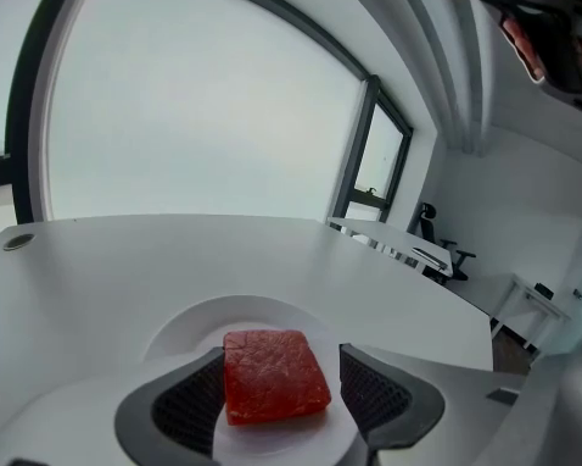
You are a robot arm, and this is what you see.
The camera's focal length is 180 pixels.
1. Using depth, how far is point (328, 310) from point (164, 136)?
a: 0.371 metres
b: 0.252 metres
c: 0.546 metres
d: 0.804 metres
d
2. How far apart, point to point, are the small white round plate at (217, 317) and point (240, 120)?
a: 1.214 metres
b: 1.750 metres
c: 0.842 metres
d: 0.584 metres
c
3. Estimate how far from the lens the small white round plate at (217, 317) is.
a: 0.193 metres
b: 0.104 metres
c: 0.657 metres
d: 0.356 metres
a
4. Along the viewing direction, how far away is point (255, 128)?
a: 0.815 metres
b: 1.560 metres
c: 0.223 metres
d: 0.426 metres
a
5. Relative to the camera, is point (203, 106) nearer than point (353, 283)?
a: Yes
b: No
b
6. Is point (324, 93) more than 0.4 metres from where the picture was taken?
a: No
b: Yes
b
7. What's the distance to point (240, 120) from the camera position?
a: 0.758 metres
b: 1.591 metres
a
8. What margin of depth does point (164, 136) have over point (328, 310)?
a: 0.517 metres
b: 1.128 metres
c: 0.350 metres
d: 0.764 metres
c
